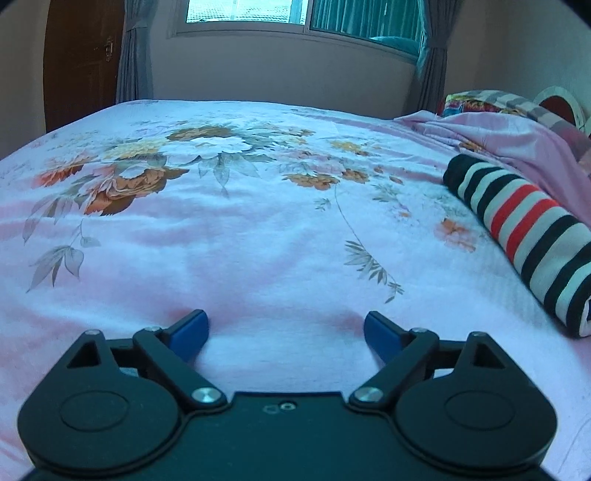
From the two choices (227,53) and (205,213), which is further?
(227,53)

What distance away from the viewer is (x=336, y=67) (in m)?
1.371

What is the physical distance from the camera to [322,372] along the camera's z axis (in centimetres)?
11.2

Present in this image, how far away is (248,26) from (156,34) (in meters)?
0.592

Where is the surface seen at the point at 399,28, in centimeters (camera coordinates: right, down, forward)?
(79.4, -160.6, 135.4)

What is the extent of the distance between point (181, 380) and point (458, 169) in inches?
16.13

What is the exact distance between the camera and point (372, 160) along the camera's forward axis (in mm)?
399

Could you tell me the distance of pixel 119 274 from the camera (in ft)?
0.487

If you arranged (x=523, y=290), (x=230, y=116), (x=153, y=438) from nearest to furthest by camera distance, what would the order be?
(x=153, y=438) → (x=523, y=290) → (x=230, y=116)

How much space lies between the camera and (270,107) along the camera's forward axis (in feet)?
2.585

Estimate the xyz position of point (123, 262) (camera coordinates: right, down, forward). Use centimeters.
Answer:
(-10.8, 0.6, 15.7)

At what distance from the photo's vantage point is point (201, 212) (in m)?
0.213

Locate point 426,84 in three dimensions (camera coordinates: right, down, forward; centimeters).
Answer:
(84.3, -103.5, 130.5)

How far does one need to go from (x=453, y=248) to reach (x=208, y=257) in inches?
8.47

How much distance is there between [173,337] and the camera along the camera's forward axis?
0.319 feet

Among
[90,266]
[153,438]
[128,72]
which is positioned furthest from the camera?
[128,72]

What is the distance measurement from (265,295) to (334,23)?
1.960 meters

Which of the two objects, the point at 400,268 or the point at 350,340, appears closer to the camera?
the point at 350,340

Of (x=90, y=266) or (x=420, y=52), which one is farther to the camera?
(x=420, y=52)

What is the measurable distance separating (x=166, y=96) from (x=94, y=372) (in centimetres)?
183.6

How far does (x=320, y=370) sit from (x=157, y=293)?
0.318ft

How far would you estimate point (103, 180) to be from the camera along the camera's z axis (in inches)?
9.90

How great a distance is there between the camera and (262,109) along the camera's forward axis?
0.736 m
